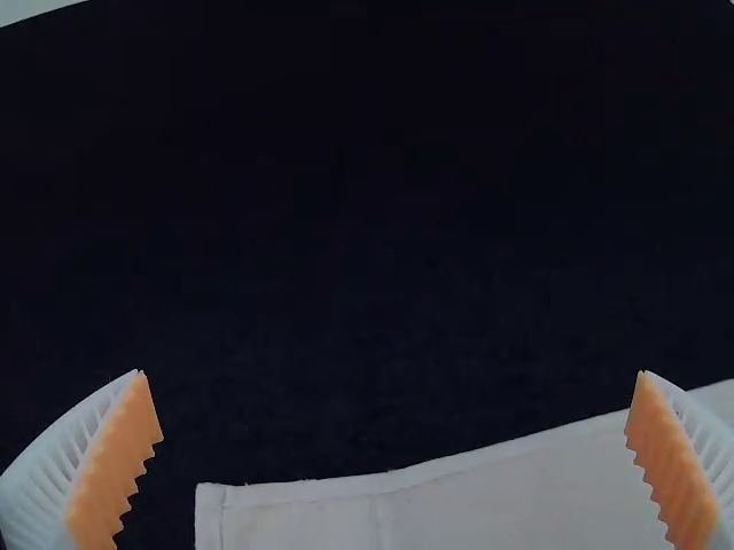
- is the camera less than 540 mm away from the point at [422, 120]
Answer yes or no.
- yes
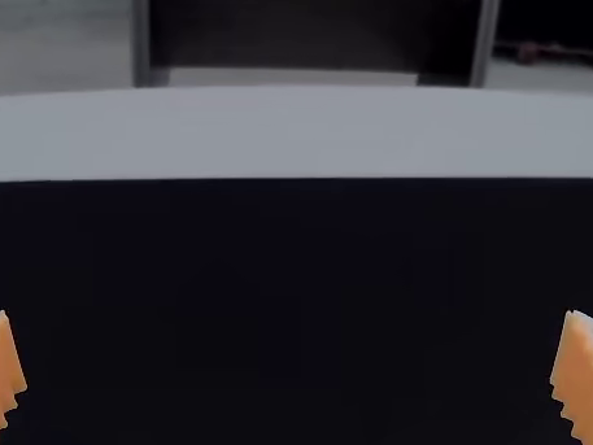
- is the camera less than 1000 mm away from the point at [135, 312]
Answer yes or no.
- yes
